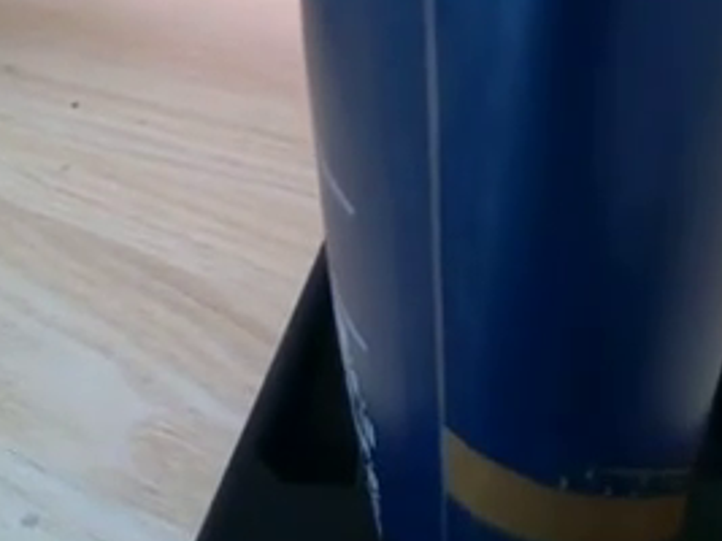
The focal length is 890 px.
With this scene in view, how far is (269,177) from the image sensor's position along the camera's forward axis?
0.883 ft

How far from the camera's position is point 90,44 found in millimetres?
344

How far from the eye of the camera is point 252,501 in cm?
7.7

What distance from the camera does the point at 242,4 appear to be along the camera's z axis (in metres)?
0.358

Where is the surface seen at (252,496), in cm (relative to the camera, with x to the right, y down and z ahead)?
(-0.9, 1.9, 7.8)

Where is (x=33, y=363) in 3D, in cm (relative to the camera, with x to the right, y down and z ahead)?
(-7.8, 2.3, 22.0)

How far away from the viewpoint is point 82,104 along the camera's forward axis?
31.1 cm

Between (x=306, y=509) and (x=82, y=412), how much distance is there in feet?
0.474

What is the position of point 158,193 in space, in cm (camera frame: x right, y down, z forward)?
(-6.0, -2.3, 26.8)

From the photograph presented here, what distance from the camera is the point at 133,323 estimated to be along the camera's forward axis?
22.7 centimetres

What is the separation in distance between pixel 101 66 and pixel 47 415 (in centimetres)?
16.5

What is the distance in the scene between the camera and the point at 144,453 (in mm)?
197

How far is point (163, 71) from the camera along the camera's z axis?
1.058 feet

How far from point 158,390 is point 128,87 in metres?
0.144

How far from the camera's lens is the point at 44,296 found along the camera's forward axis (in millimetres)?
238
